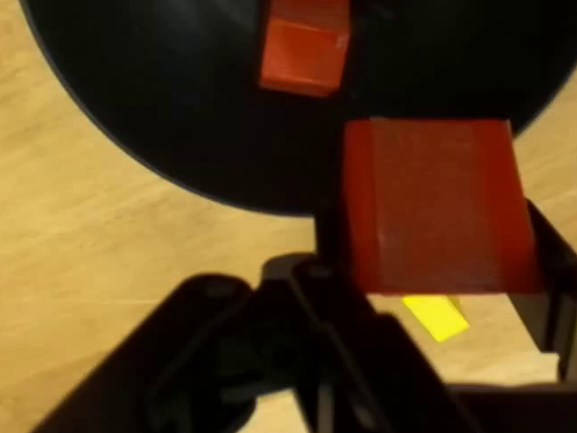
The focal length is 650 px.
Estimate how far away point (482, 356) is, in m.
0.371
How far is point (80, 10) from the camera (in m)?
0.199
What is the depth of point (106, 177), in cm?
28.8
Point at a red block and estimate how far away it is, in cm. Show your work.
Position in the image: (441, 233)
Edge pixels: (346, 207), (526, 205)
Size in pixels = √((526 − 346)² + (207 − 205)²) = 180 px
Physical size ≈ 4.0 cm
Depth = focal length × physical size ÷ size in pixels = 650 × 4.0 ÷ 180 = 14.4 cm
